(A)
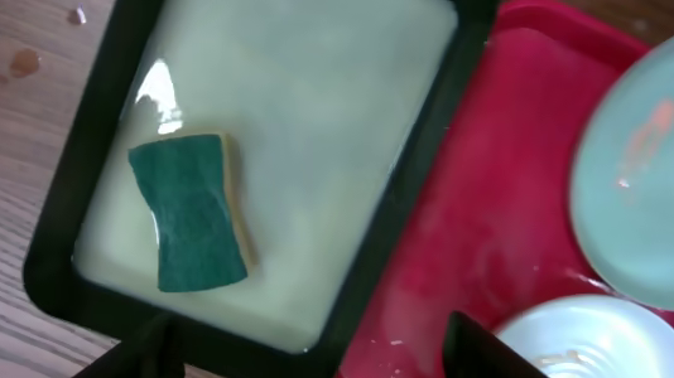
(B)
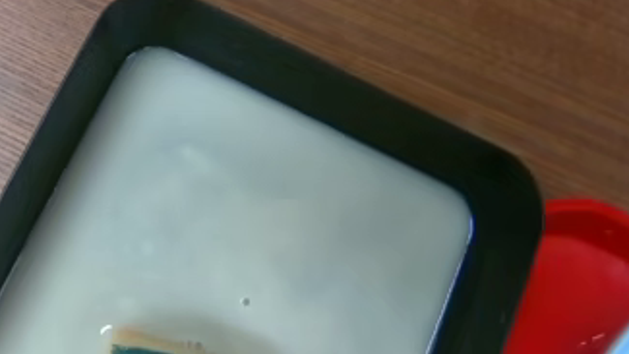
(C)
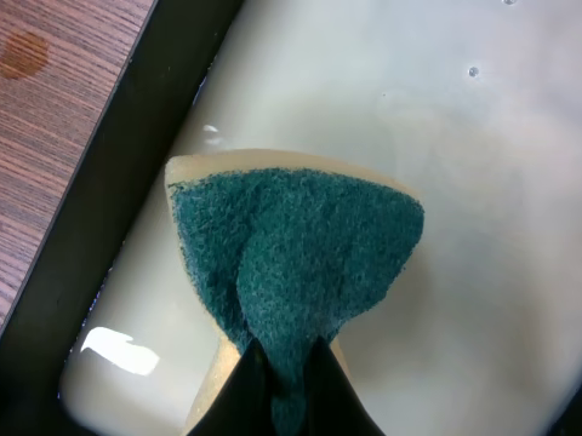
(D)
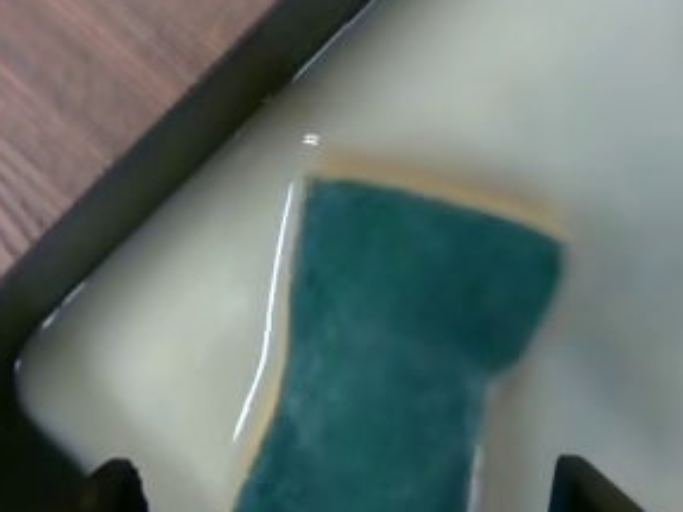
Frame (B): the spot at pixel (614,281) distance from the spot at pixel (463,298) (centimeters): 7.9
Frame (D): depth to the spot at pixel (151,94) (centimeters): 17.6
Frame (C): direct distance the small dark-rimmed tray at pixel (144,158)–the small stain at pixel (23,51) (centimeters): 6.7
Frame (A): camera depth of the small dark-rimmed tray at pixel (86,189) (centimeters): 23.7
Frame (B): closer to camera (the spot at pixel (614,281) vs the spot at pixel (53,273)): spot at pixel (53,273)
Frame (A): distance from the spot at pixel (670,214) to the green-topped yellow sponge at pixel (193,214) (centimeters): 31.3
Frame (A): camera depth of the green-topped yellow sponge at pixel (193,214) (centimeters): 23.1
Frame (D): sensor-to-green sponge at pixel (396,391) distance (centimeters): 15.8
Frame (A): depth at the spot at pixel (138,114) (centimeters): 24.5
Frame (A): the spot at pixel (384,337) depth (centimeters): 28.4
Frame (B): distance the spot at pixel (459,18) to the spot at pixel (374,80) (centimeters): 5.6
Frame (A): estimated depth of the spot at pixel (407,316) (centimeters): 28.3
